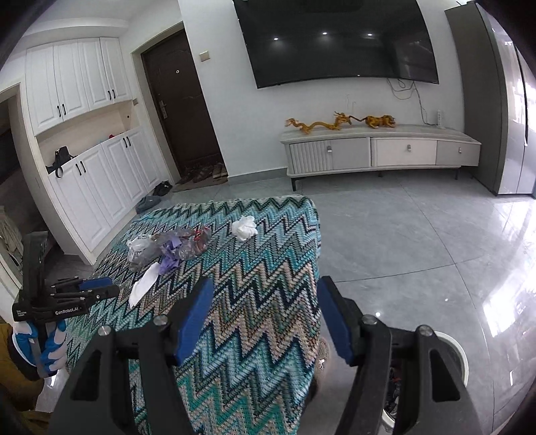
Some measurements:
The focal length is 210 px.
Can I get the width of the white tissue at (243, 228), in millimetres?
My estimate is 50 millimetres.
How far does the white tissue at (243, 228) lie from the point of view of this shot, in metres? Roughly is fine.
0.40 metres from the camera.
